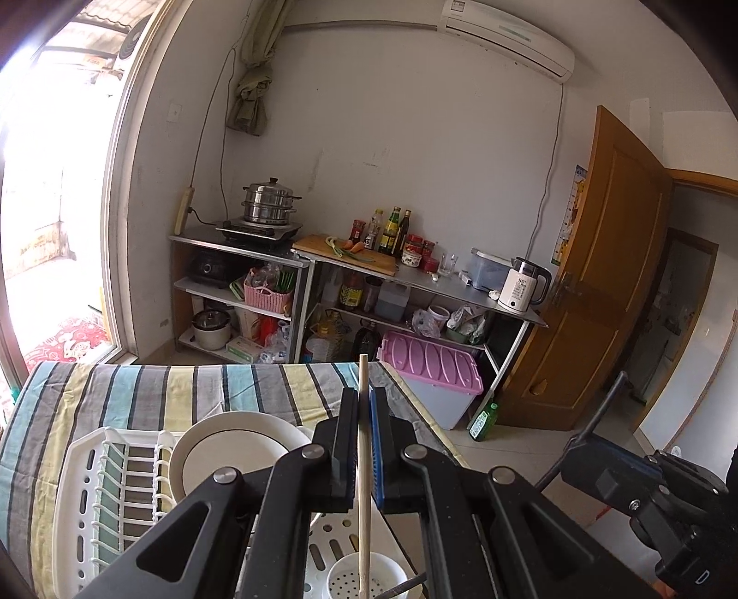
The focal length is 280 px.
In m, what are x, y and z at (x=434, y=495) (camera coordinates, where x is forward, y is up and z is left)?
(0.061, -0.044, -0.018)

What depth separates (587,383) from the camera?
4.621ft

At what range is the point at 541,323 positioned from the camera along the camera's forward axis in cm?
114.9

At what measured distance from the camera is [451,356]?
1510 millimetres

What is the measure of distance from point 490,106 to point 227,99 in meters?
1.437

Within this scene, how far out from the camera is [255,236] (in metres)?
1.105

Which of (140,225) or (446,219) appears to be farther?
(446,219)

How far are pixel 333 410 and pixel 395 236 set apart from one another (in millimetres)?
1197

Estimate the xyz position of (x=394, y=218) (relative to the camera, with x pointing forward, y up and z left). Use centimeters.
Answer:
(142.2, 55.3, -15.3)

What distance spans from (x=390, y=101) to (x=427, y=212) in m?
0.690

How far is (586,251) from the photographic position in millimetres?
1066

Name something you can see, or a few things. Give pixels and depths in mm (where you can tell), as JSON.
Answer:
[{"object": "light wooden chopstick", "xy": [363, 461]}, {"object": "white plate", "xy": [231, 443], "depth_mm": 251}, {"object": "kettle", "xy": [524, 286], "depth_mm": 1103}, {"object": "pink-lidded bin", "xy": [434, 373], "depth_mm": 1319}, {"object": "white dish rack", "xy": [74, 502]}, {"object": "wooden door", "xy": [600, 286], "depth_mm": 1131}]

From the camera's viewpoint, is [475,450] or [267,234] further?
[475,450]

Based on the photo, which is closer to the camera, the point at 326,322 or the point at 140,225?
the point at 140,225

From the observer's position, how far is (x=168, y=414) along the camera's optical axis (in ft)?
1.047

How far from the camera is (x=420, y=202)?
1423 mm

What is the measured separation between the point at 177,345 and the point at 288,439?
1.506 meters

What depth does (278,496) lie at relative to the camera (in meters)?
0.059
